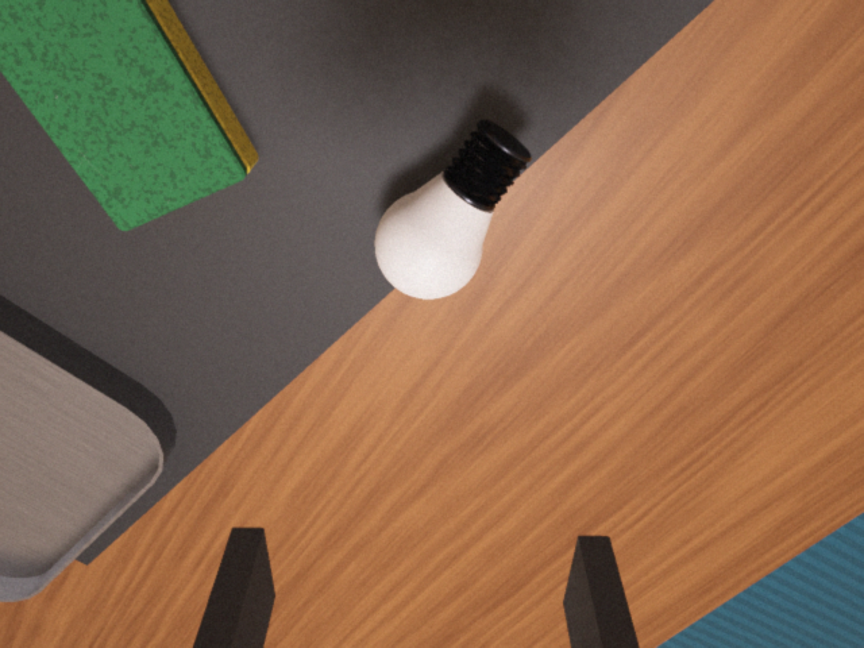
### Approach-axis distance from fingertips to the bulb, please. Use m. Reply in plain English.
The forward offset of the bulb from the gripper's fingertips along the tool axis is 0.149m.

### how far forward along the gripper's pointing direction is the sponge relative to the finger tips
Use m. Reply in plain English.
Only counting the approach direction, the sponge is forward of the fingertip plane by 0.166m.

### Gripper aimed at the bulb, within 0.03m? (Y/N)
Y

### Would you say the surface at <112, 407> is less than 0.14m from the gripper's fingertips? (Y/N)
N

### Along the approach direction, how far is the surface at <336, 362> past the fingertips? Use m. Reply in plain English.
Ignoring sideways offset, the surface at <336, 362> is ahead of the fingertips along the gripper's pointing direction by 0.189m.

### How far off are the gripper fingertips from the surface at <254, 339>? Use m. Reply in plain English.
The surface at <254, 339> is located 0.223m from the end effector's fingertips.

